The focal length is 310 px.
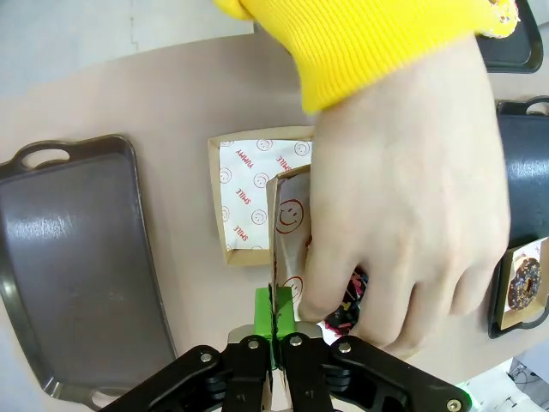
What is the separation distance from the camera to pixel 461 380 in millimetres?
445

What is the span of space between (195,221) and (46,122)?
0.252 metres

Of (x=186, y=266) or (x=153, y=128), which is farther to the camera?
(x=186, y=266)

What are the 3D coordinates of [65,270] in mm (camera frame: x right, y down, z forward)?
(-287, 83, 355)

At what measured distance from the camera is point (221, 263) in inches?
14.66

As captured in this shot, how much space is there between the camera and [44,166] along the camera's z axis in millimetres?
333

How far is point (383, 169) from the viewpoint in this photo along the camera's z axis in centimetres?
10.8

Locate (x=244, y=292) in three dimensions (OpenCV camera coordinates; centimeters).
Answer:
(-3.8, 10.3, 38.0)

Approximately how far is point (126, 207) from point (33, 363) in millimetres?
341

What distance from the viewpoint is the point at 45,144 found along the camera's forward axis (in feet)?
0.987

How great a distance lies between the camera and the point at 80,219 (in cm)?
34.7

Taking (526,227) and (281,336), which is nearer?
(281,336)

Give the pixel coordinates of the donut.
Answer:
(351, 296)

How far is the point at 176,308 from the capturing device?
1.236 ft

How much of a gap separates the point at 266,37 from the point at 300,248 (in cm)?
29.9

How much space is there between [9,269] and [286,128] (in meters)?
0.461

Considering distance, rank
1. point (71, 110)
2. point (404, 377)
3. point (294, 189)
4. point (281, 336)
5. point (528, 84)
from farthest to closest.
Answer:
point (528, 84) → point (71, 110) → point (294, 189) → point (281, 336) → point (404, 377)

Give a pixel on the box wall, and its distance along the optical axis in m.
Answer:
(289, 213), 0.137 m

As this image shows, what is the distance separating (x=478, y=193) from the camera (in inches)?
4.28
